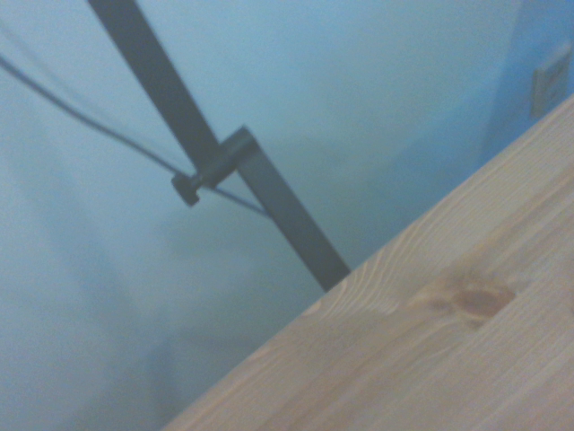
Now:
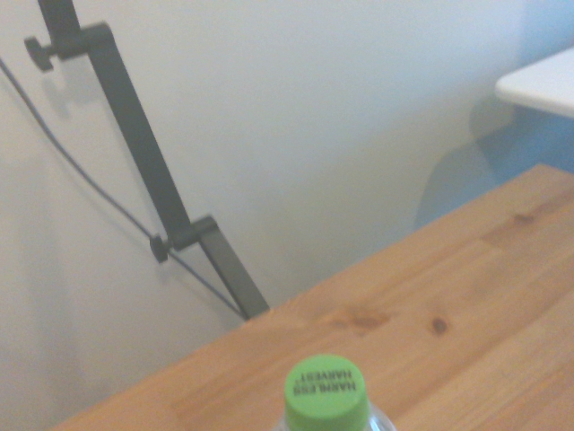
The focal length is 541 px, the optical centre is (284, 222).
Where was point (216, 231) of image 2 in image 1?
[256, 151]
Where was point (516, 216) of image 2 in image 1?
out of view
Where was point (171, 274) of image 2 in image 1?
hidden
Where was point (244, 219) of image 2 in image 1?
[291, 95]
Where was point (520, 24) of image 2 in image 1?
out of view
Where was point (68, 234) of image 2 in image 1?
[72, 160]
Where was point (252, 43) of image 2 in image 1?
out of view
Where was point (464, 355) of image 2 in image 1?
out of view
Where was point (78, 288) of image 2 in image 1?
[103, 214]
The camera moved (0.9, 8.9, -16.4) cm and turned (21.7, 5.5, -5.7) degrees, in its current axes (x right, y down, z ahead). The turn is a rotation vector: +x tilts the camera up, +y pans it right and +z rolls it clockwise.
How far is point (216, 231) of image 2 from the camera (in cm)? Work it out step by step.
Same point in image 1: (256, 151)
Lens distortion: small
Without the rotation = (256, 151) rotated by (-21.7, -5.5, 5.7) degrees = (199, 354)
Parallax in y = 354 − 231 = 123 px
Pixels from centre = 354 − 222 = 132 px
Depth = (focal length × move down − pixels from centre × move ahead) ÷ parallax = (541 × 8.9 − 132 × (-16.4)) ÷ 123 = (4814.9 − (-2164.8)) ÷ 123 = 6979.7 ÷ 123 = 56.7 cm
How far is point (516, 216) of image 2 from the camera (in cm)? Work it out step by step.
Same point in image 1: out of view, so can't triangulate
Estimated depth ≈ 58.0 cm
